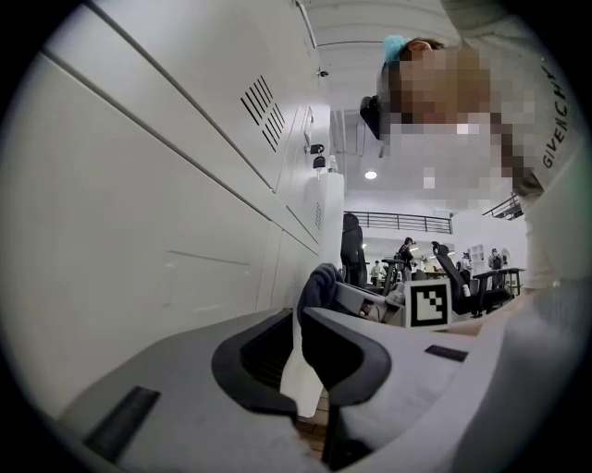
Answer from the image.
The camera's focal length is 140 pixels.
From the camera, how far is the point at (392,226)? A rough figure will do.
Approx. 220 inches.

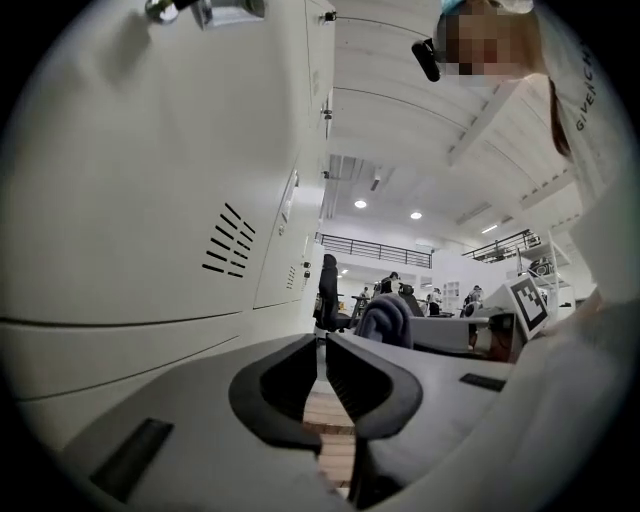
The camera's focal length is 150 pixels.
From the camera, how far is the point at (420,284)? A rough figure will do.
Approx. 203 inches.

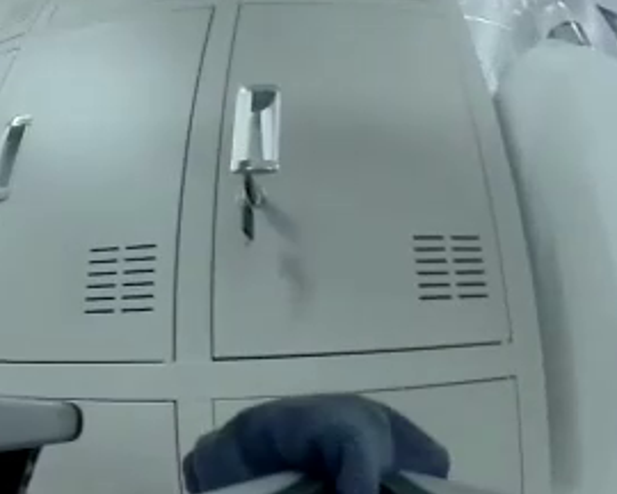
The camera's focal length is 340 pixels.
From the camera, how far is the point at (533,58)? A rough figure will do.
Approx. 13 inches.

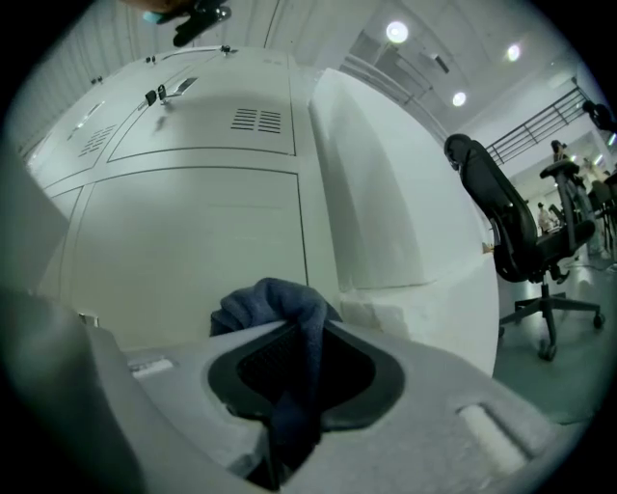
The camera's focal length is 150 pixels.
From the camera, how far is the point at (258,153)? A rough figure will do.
Approx. 6 inches.

